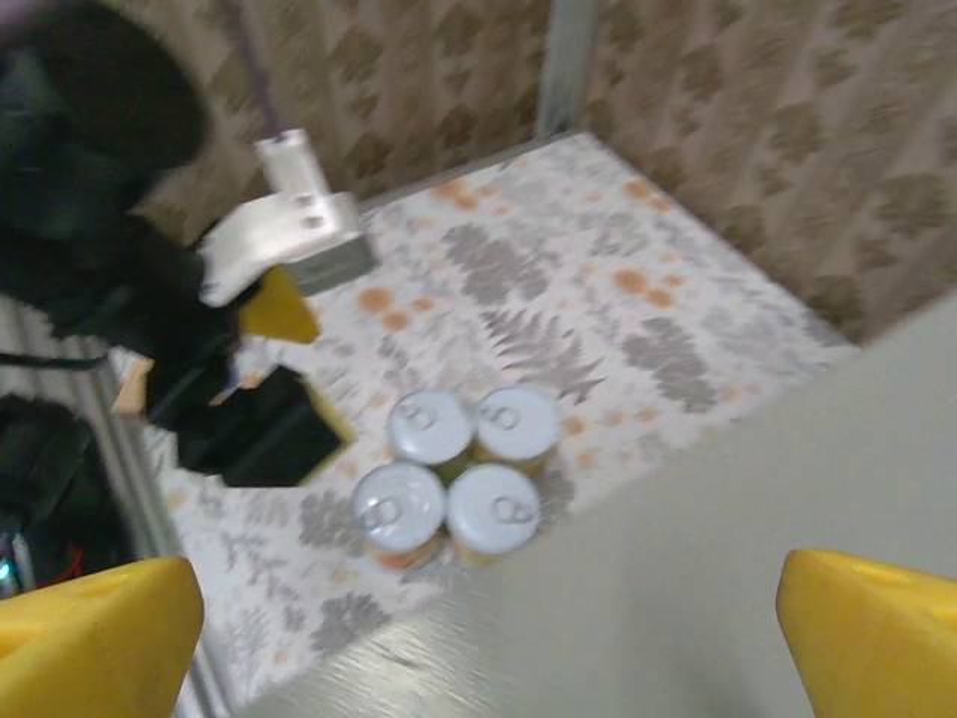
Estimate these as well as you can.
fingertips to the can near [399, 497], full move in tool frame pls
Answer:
6.5 centimeters to the left, then 22.5 centimeters down, then 30.6 centimeters forward
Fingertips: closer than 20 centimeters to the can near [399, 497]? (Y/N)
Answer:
N
